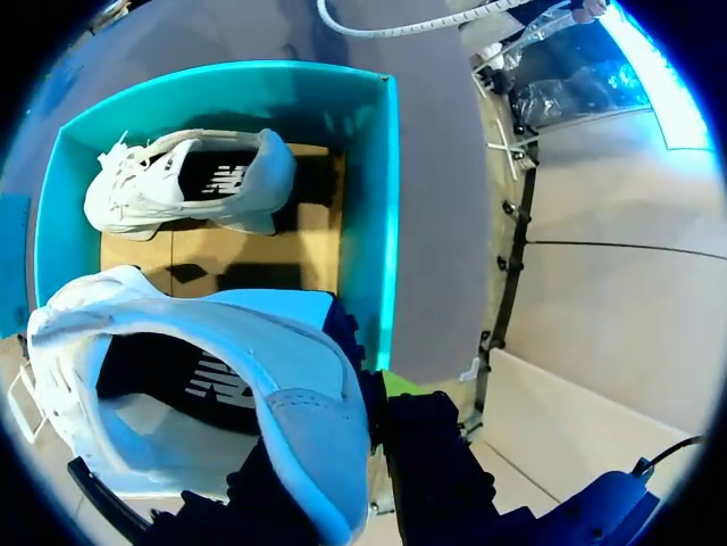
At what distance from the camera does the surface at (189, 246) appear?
9.0 in or so.
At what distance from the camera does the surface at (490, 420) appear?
48.2 in or so.
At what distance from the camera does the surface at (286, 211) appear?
10.1 in or so.
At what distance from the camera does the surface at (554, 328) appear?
36.4 in or so.
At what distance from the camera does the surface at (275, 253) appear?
10.2 in or so.
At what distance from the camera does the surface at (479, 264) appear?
13.6 in or so.
